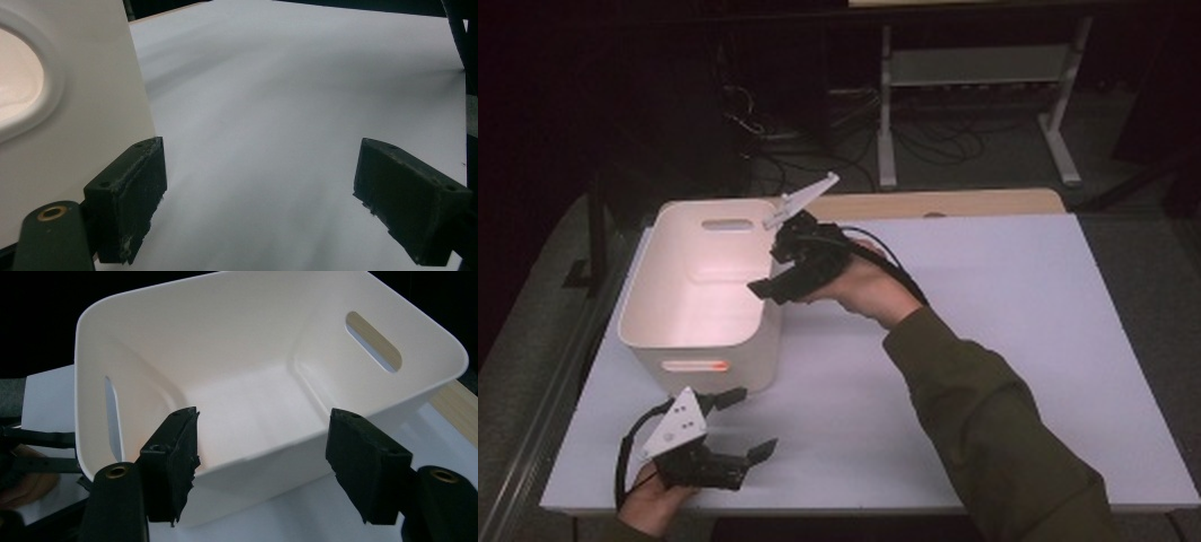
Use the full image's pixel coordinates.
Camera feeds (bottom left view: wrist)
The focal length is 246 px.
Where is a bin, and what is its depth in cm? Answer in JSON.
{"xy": [254, 343], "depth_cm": 31.2}
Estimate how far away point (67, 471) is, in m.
0.192
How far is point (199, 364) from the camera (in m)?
0.304
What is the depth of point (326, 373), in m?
0.318
